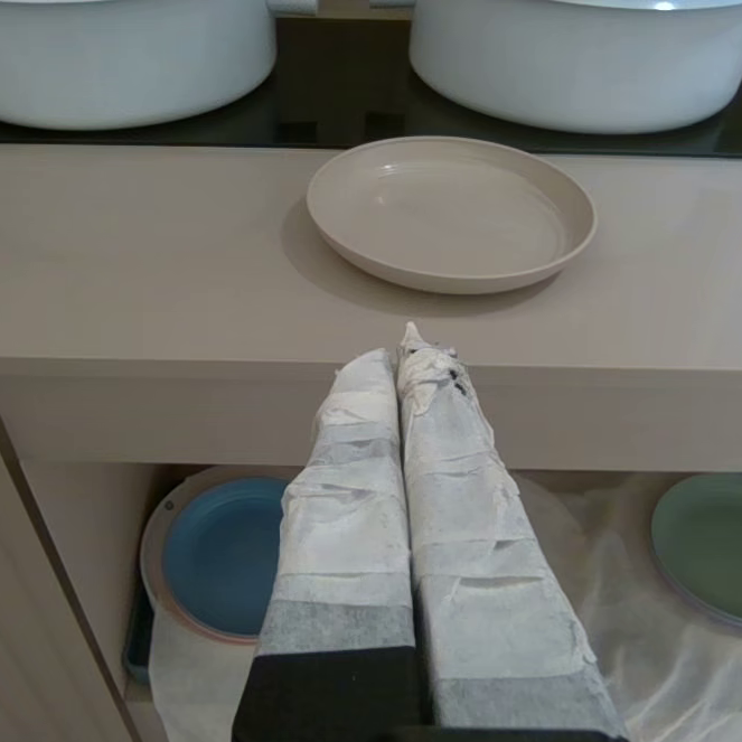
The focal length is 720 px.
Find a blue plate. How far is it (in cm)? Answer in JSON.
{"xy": [222, 544], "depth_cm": 80.3}
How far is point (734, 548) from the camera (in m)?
0.801
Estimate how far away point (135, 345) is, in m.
0.412
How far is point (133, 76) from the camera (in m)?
0.578
